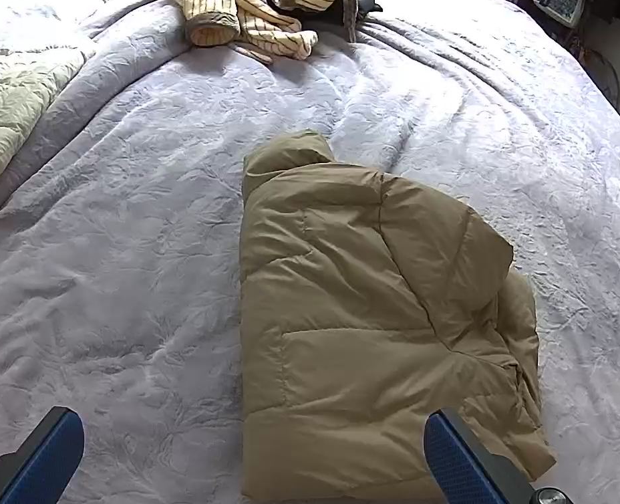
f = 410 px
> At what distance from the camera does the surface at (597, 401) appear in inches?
about 16.4 inches
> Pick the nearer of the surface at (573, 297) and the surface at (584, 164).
the surface at (573, 297)
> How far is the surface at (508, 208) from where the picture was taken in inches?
about 23.8 inches
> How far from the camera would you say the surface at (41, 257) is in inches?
about 19.0 inches
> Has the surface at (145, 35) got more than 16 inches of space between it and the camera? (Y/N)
Y
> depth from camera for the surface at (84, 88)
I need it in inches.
about 25.6 inches
